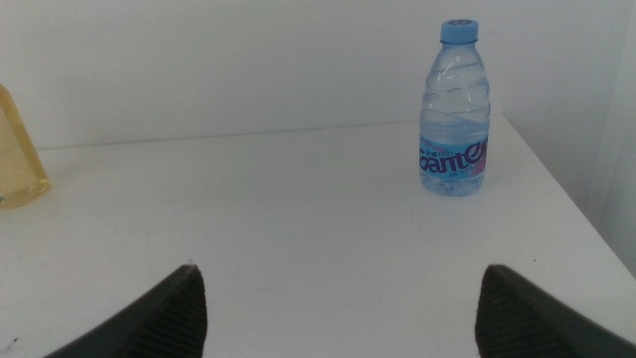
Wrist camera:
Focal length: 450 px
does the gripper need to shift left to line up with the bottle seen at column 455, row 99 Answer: Nope
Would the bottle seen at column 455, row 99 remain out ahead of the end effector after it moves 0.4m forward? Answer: Nope
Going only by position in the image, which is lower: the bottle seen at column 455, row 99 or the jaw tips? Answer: The jaw tips
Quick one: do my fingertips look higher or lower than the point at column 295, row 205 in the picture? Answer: Lower
